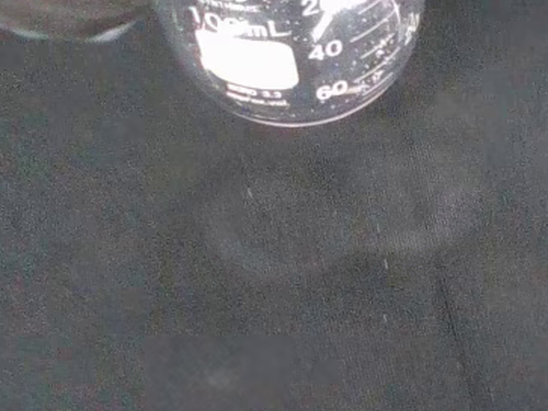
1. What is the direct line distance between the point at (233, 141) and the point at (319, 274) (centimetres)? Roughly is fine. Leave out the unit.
4
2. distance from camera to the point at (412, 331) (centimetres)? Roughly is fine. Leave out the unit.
19
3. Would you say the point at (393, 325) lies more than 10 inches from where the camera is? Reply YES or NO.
NO
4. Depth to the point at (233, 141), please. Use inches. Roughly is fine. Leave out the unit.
9
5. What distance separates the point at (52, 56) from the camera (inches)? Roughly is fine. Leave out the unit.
9
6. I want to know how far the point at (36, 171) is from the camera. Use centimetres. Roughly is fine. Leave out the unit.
22
